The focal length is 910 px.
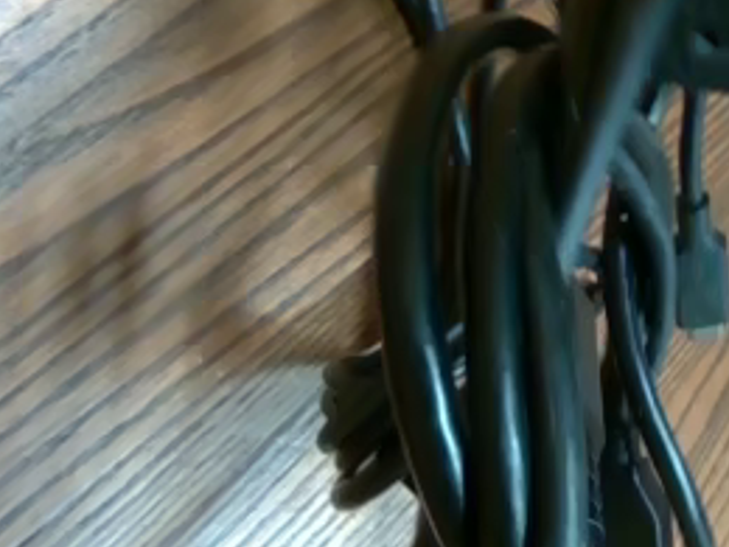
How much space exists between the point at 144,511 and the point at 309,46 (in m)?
0.099

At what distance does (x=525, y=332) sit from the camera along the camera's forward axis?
0.087 m

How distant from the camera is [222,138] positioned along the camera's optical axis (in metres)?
0.190

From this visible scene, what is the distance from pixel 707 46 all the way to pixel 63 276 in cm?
11.9

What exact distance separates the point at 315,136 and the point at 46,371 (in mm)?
69

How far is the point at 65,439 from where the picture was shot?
180 mm

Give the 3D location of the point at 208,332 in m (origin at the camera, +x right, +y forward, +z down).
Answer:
(-0.030, 0.192, 0.012)

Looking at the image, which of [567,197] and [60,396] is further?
[60,396]

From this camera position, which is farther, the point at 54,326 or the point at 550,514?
the point at 54,326

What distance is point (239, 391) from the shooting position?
197mm

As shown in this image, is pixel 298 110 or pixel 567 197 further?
pixel 298 110

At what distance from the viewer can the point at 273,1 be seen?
19.3 cm

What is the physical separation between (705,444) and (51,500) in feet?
0.648

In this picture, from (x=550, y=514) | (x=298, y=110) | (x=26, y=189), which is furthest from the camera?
(x=298, y=110)

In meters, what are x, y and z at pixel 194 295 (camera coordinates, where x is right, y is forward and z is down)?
(-0.032, 0.190, 0.005)

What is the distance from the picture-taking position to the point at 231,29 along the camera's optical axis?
0.622 ft

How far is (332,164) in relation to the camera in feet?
0.667

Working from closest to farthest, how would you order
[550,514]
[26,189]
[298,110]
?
[550,514]
[26,189]
[298,110]

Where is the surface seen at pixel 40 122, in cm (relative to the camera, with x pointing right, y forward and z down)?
(-5.4, 17.3, -2.6)

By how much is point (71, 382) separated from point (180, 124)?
0.170ft

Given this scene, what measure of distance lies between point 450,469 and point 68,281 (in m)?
0.111

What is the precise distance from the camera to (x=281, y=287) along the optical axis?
20.0cm

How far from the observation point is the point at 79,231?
0.178 meters
